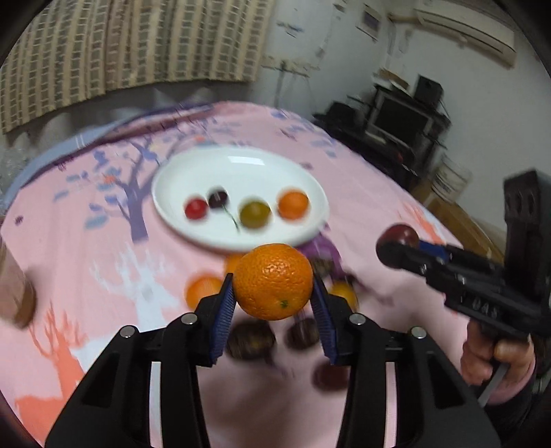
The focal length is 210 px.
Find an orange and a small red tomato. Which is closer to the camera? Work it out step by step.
Orange: pixel (272, 277), depth ≈ 9.9 cm
Small red tomato: pixel (196, 209), depth ≈ 24.5 cm
Comparison: 9.9 < 24.5
Closer: orange
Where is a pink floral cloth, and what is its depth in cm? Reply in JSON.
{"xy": [104, 263], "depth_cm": 18.6}
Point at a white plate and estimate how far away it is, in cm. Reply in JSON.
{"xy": [247, 173], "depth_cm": 36.8}
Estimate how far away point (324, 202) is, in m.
0.306
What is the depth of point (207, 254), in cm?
23.0
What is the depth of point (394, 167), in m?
0.958
